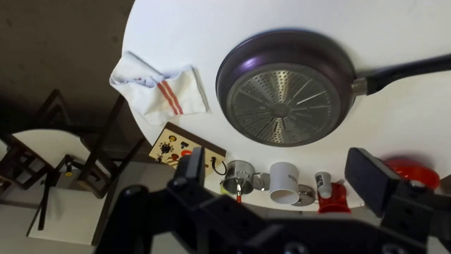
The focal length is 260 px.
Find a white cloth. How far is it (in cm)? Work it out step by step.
Pixel: (162, 96)
Edges: (109, 81), (206, 103)
Size in the image = sqrt((206 - 109)^2 + (103 - 81)^2) = 99 px
Actual size ≈ 23.5 cm
Depth = focal length * actual size / size in the image = 260 * 23.5 / 99 = 61.7 cm
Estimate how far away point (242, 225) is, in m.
0.084
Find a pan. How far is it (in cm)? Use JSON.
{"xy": [289, 86], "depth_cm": 50.7}
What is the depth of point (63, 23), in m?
1.362
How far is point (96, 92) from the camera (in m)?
1.671
